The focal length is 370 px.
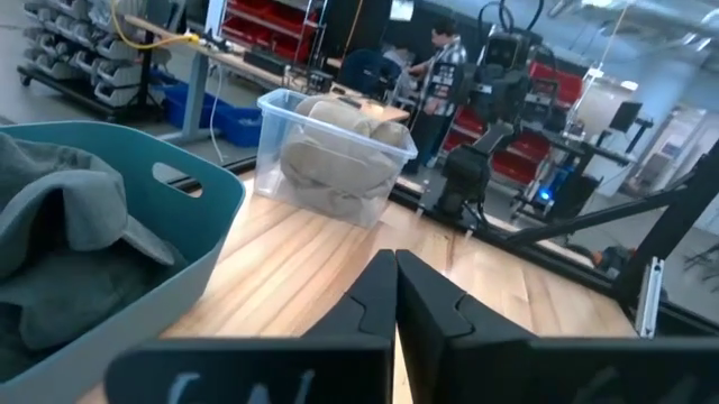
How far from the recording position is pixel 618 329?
0.606 m

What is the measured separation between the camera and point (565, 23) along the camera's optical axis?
13.327ft

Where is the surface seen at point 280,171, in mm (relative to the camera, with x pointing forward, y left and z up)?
(586, 132, 56)

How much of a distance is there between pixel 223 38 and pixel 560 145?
330.6cm

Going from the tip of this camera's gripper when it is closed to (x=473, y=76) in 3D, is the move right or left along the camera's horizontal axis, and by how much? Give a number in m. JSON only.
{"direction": "right", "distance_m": 0.151}

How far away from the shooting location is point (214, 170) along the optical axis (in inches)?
14.00

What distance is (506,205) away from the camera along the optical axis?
4.247m

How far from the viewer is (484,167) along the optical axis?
0.694m

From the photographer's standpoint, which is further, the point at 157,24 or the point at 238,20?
the point at 238,20

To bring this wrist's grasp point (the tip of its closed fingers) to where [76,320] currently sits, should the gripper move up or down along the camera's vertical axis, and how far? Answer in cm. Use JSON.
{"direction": "down", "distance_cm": 4.8}

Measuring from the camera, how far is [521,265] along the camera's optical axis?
708 mm

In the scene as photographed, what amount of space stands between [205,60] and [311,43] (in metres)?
2.033

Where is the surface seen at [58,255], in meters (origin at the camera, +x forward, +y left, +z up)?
(0.214, 0.181, -0.030)

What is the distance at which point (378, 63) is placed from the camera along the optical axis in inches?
108.36

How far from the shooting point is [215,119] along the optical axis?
328.1cm

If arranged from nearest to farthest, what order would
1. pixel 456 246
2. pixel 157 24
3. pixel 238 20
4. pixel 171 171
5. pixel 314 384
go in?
pixel 314 384
pixel 171 171
pixel 456 246
pixel 157 24
pixel 238 20

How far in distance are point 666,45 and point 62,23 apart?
18.274ft

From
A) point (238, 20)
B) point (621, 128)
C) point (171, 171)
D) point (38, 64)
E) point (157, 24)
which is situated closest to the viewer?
point (171, 171)

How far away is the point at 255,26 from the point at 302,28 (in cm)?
67.8

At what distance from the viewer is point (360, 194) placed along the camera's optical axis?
1.965 feet

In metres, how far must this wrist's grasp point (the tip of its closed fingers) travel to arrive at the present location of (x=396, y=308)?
0.033

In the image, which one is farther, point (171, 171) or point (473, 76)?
point (473, 76)

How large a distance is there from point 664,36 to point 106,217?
525.0cm

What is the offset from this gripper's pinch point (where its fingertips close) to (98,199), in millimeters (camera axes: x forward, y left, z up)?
(85, 153, 23)

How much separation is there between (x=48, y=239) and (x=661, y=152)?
5.135m

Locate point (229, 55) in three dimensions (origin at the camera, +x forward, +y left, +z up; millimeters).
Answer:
(2327, 854, 968)
